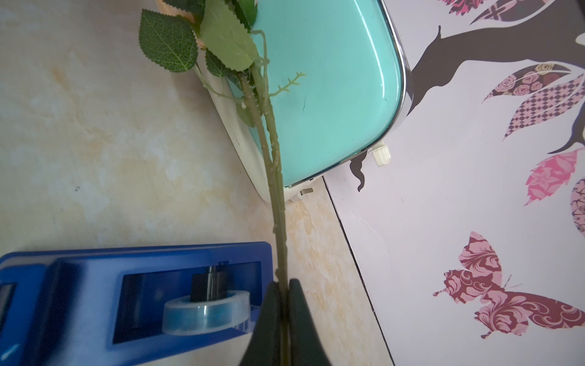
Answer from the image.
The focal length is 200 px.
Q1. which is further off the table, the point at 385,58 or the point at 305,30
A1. the point at 385,58

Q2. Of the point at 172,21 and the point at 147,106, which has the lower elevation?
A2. the point at 147,106

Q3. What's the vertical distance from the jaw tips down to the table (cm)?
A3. roughly 13.1 centimetres

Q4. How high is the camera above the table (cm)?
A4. roughly 20.4 centimetres

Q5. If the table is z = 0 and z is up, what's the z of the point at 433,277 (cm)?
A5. roughly 11.3 centimetres

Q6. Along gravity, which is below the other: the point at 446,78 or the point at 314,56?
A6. the point at 314,56

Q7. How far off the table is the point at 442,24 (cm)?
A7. roughly 25.3 centimetres

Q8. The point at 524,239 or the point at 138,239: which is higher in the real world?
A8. the point at 524,239

